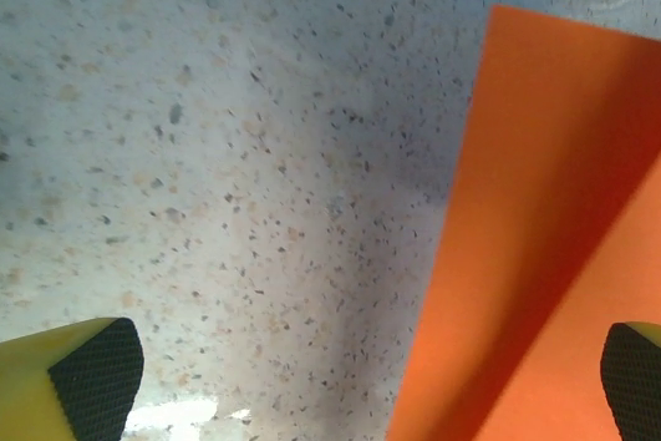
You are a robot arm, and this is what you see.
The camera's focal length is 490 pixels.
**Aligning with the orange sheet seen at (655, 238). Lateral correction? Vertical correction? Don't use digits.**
right: sixty-five millimetres and up: nine millimetres

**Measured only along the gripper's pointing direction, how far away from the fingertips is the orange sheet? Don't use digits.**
twenty-four millimetres

